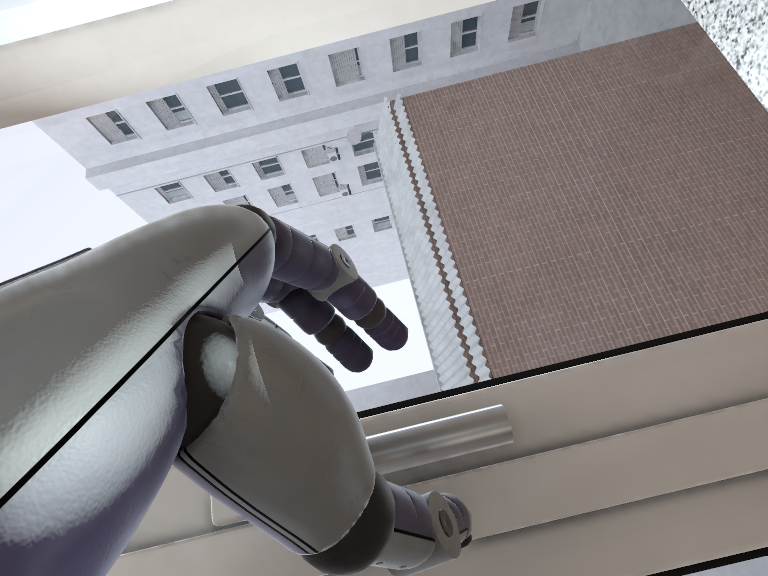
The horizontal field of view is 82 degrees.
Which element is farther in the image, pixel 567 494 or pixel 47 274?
pixel 567 494

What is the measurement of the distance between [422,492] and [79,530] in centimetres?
21.1

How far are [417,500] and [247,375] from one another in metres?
0.069

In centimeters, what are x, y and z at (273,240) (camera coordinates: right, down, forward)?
(-3.1, -1.3, 12.6)

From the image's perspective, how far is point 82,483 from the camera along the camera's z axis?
0.052 metres

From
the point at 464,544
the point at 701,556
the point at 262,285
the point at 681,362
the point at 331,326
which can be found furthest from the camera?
the point at 681,362

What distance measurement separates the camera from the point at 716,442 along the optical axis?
23.2 cm

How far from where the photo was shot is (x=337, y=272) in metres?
0.172

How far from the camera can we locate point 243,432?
0.077 m

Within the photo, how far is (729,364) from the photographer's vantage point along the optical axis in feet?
0.835

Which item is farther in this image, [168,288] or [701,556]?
[701,556]

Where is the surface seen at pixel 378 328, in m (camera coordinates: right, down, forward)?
(-0.002, 0.018, 0.196)

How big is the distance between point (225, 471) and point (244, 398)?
1.4 centimetres

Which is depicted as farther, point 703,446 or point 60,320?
point 703,446

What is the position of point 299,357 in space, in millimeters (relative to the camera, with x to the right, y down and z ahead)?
(-17, 14, 88)

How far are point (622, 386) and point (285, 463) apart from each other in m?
0.235

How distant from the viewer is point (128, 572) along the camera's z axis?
9.43 inches

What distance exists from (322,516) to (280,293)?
4.27 inches

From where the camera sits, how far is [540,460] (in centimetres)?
23.8

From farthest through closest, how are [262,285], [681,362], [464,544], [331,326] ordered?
[681,362] → [331,326] → [464,544] → [262,285]

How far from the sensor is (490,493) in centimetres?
23.5

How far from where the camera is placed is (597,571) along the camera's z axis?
0.224m

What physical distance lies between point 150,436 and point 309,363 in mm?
33
